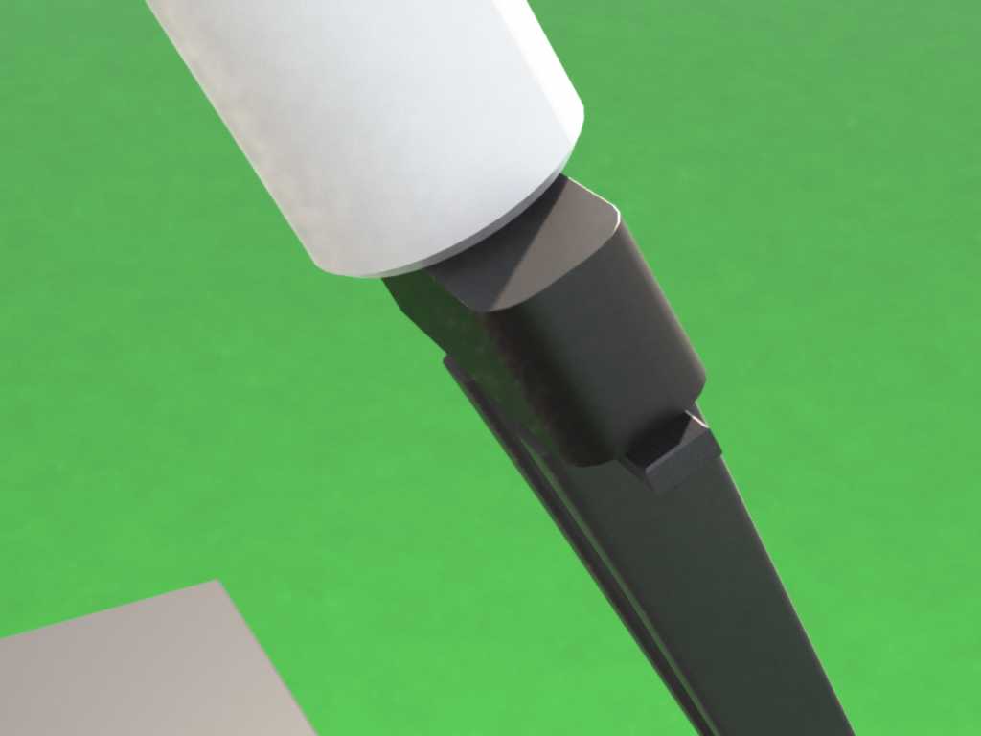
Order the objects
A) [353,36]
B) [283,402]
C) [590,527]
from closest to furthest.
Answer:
[353,36], [590,527], [283,402]

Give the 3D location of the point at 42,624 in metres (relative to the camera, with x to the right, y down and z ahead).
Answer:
(-0.469, 0.269, 2.168)

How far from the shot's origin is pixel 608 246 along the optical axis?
1.002 feet

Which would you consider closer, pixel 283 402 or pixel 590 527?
pixel 590 527

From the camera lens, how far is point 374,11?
0.303 metres

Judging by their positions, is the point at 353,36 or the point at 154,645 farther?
the point at 154,645

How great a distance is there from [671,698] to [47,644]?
1228 millimetres

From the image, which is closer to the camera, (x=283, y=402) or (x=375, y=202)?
(x=375, y=202)

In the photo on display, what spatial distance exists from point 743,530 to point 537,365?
0.071 meters

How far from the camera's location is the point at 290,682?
2.095m

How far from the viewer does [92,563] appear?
226.1cm

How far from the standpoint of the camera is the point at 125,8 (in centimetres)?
365.2

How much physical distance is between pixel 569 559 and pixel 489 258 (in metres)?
1.980

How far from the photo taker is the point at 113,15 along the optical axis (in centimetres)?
362.0

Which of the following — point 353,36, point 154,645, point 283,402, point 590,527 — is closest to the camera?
point 353,36

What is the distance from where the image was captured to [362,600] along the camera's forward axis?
7.263ft

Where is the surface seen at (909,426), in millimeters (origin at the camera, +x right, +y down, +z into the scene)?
(513, 72, 2529)

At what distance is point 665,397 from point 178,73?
10.430 ft

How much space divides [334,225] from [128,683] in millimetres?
628

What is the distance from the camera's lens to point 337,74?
307 mm

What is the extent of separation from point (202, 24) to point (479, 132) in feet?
0.146

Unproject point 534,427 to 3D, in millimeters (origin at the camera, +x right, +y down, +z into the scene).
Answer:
(7, 10, 329)

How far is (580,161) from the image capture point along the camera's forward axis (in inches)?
124.13
